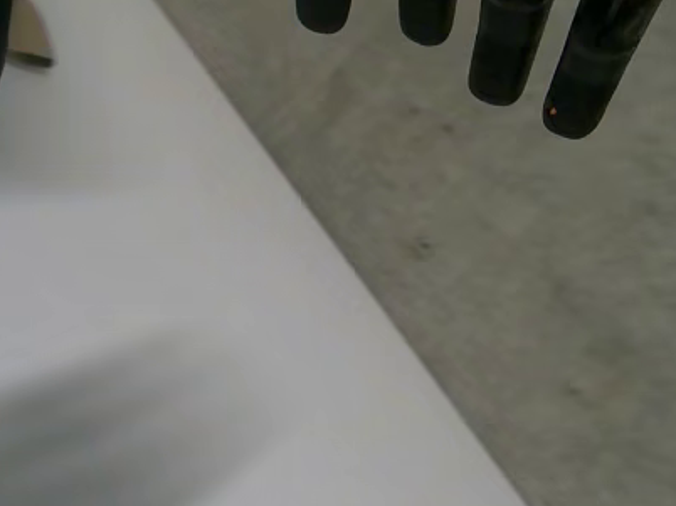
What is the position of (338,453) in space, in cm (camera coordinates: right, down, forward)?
(0.0, 14.4, 47.2)

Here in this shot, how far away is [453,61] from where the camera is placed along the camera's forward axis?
65.5 centimetres

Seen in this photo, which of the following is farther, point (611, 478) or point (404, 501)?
point (611, 478)

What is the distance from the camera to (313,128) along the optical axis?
2.350 ft

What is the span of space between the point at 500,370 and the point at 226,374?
1.109 ft

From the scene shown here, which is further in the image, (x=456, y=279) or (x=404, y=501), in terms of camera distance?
(x=456, y=279)

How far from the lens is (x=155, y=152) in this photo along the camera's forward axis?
21.25 inches

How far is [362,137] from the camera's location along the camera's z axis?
2.287ft

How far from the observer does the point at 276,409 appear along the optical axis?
448mm

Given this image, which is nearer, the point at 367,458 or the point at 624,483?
the point at 367,458

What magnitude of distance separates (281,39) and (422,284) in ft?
0.991

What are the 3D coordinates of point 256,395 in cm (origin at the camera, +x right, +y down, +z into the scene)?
(-5.5, 9.7, 44.1)

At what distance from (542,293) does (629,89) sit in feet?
0.643

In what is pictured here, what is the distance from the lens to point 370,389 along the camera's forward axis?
1.886ft

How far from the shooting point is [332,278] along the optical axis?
0.661 metres

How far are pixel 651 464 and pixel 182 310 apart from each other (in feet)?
1.531

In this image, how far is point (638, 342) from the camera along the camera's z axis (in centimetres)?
61.9

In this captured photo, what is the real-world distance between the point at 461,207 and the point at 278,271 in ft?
0.671

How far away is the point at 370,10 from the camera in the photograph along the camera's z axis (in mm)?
680

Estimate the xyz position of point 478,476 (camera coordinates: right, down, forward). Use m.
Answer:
(0.133, 0.213, 0.628)

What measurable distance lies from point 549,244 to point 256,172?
0.955 ft
